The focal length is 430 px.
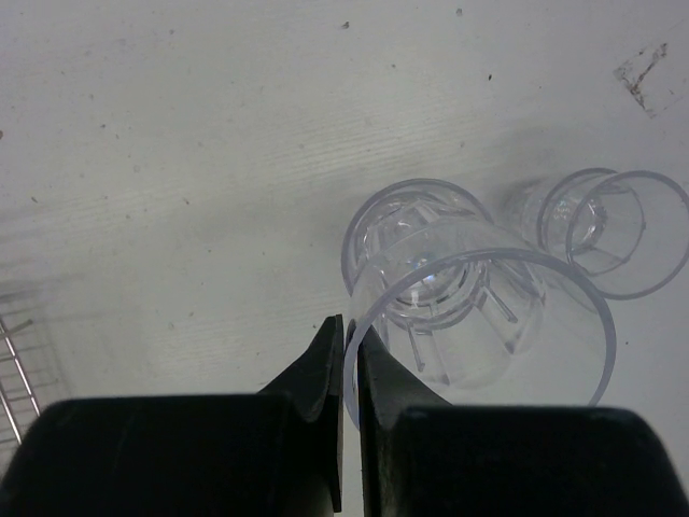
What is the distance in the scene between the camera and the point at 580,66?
0.28 metres

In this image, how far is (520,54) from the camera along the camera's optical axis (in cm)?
27.9

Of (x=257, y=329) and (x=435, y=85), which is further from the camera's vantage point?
(x=257, y=329)

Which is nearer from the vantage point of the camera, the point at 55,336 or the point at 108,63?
the point at 108,63

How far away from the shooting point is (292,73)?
0.28m

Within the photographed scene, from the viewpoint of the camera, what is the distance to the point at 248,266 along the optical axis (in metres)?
0.30

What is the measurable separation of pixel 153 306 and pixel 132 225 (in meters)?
0.06

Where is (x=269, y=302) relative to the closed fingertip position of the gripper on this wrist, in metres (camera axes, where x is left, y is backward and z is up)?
(0.060, -0.161, -0.009)

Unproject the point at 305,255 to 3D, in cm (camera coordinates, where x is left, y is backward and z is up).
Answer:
(3.4, -30.4, 0.7)

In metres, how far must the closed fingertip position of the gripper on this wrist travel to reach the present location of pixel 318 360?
0.05

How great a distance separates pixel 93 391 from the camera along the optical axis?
321 millimetres

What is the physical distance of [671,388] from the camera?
0.33m

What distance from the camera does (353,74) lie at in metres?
0.28

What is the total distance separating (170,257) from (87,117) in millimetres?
106

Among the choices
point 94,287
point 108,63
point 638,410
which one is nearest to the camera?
point 108,63

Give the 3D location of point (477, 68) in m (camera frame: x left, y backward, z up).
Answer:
(-0.083, -0.280, 0.131)

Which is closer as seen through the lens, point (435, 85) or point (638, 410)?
point (435, 85)

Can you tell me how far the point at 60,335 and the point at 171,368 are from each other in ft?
0.28

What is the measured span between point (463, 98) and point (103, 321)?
302 millimetres

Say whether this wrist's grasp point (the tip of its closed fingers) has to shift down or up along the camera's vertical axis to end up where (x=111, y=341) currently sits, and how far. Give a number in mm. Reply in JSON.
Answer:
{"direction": "down", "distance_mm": 39}

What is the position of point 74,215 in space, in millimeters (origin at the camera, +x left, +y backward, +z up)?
(195, -293, 34)

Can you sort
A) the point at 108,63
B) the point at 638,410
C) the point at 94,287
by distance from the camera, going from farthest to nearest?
the point at 638,410 → the point at 94,287 → the point at 108,63

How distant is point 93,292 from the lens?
30.5 centimetres

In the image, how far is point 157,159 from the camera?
287 mm

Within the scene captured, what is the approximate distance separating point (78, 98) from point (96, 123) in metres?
0.02

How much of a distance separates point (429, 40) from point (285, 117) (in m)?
0.11

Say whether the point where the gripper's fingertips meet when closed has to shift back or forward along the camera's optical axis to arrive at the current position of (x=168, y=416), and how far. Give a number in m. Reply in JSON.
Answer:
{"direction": "back", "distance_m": 0.116}
